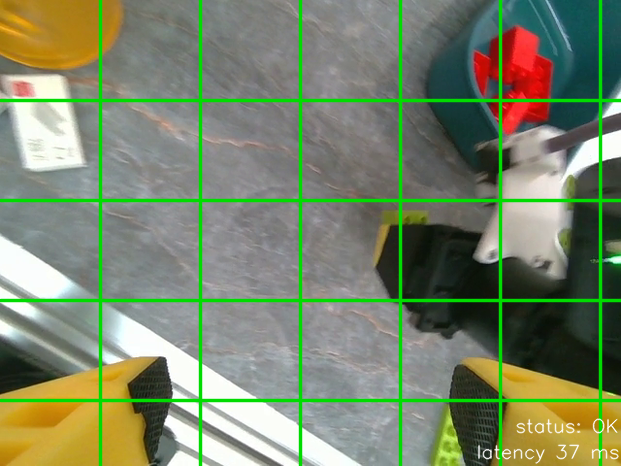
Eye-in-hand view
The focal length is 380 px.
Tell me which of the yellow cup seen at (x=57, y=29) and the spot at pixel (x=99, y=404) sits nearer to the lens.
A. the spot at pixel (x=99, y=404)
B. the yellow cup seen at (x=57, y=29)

A

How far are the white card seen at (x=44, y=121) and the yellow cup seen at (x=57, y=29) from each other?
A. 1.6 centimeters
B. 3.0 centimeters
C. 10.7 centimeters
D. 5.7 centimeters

D

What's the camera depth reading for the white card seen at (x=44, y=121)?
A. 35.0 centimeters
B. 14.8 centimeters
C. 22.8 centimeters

C

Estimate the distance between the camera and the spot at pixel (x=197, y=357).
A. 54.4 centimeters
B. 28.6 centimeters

B

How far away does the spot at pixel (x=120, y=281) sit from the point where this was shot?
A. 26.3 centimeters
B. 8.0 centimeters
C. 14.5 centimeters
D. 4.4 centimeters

A

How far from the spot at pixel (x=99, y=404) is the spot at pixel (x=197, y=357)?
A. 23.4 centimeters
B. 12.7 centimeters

A

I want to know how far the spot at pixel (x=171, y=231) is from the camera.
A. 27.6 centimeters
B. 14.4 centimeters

A

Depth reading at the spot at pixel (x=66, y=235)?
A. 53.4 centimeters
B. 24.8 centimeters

B

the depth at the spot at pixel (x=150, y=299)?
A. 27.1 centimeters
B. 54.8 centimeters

A

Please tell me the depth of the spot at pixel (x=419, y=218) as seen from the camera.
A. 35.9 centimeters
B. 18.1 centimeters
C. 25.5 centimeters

A

